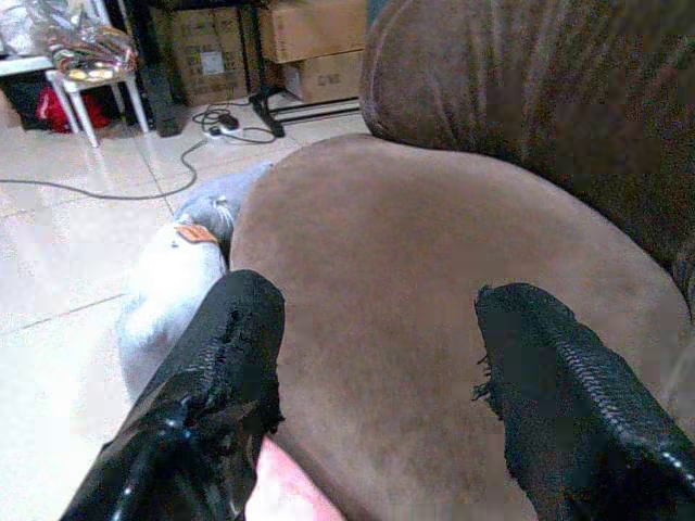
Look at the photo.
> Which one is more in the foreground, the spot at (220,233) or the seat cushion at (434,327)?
seat cushion at (434,327)
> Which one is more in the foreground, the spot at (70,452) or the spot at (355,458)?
spot at (355,458)
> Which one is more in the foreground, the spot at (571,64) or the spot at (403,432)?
spot at (403,432)
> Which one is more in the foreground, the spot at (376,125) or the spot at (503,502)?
spot at (503,502)
